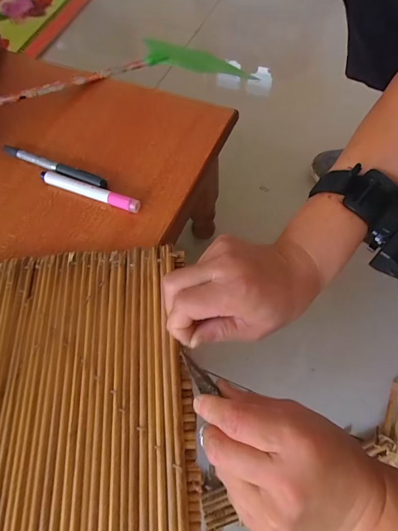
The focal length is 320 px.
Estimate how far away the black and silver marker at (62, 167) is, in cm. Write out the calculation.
Edges: (4, 150), (107, 184)
Actual size across the view ≈ 11.7 cm
Size in pixels = √((107 − 4)² + (184 − 150)²) = 108 px
Distance from the camera = focal length × actual size ÷ size in pixels = 320 × 11.7 ÷ 108 = 34.7 cm
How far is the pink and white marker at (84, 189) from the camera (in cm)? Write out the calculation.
Edges: (40, 175), (140, 208)
Actual size across the view ≈ 10.6 cm
Size in pixels = √((140 − 40)² + (208 − 175)²) = 105 px
Distance from the camera = focal length × actual size ÷ size in pixels = 320 × 10.6 ÷ 105 = 32.3 cm
